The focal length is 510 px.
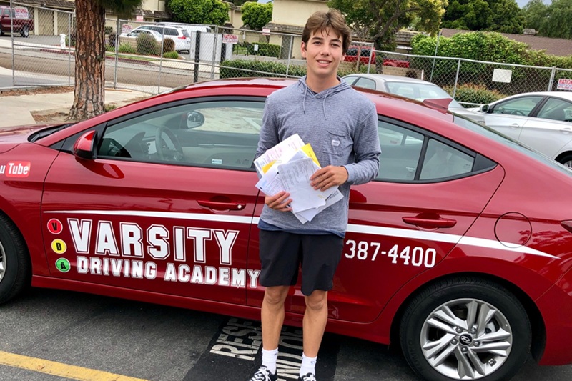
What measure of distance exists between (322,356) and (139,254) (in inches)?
49.1

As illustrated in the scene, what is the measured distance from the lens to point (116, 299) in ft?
11.8

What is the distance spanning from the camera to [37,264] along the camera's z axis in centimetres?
320

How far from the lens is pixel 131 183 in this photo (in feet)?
9.72

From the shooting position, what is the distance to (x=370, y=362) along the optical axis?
3.08 meters

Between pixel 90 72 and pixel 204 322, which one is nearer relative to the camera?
pixel 204 322

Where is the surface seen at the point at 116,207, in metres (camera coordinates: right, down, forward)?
(-0.98, 0.10, 2.97)

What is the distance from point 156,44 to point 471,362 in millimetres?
23497

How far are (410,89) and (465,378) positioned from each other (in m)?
6.69

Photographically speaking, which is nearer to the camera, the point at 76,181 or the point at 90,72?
the point at 76,181

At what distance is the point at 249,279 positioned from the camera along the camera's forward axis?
2.91 meters

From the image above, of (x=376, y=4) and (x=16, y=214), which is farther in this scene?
(x=376, y=4)

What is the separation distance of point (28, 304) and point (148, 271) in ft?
3.45

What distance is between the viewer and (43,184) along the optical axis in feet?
10.1

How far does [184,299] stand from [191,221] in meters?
0.51

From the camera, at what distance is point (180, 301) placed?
3.06m

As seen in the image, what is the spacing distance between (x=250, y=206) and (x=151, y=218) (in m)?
0.59

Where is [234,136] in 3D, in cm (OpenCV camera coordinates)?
(-34, -36, 342)

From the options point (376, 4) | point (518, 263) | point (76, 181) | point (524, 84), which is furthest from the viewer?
point (376, 4)

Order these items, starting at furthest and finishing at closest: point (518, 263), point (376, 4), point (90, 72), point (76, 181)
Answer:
point (376, 4), point (90, 72), point (76, 181), point (518, 263)

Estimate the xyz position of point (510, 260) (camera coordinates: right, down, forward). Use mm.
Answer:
(1113, 348, 2549)

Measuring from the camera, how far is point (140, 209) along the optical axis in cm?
293

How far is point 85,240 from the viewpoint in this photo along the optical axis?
3061 mm
